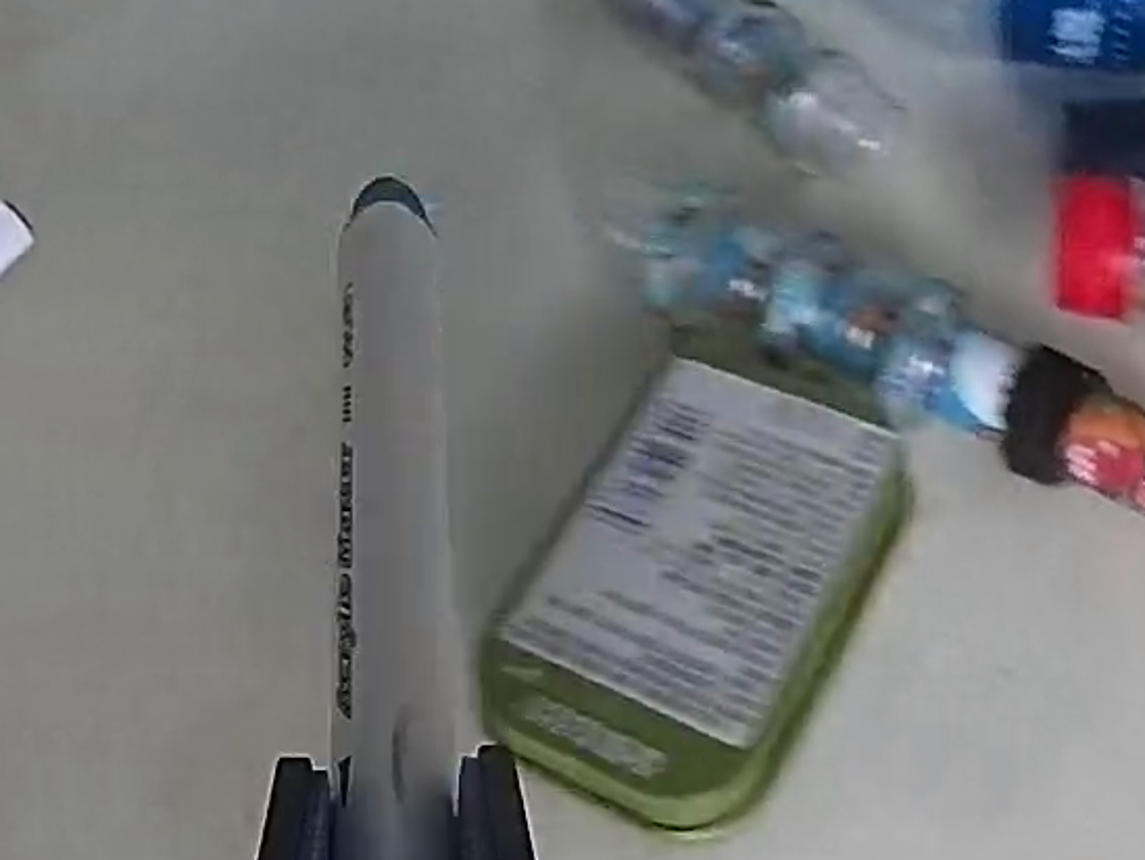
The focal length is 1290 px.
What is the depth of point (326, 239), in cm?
36.3
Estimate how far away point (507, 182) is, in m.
0.357
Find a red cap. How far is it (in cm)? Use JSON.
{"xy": [1100, 209], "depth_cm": 23.7}
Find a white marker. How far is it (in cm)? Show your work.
Location: (403, 671)
Endpoints: (334, 700), (466, 700)
Size in pixels = 466 - 334 = 132 px
True size ≈ 1.3 cm
Distance from the camera = focal length × true size / size in pixels = 1290 × 1.3 / 132 = 12.7 cm
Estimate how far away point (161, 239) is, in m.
0.382
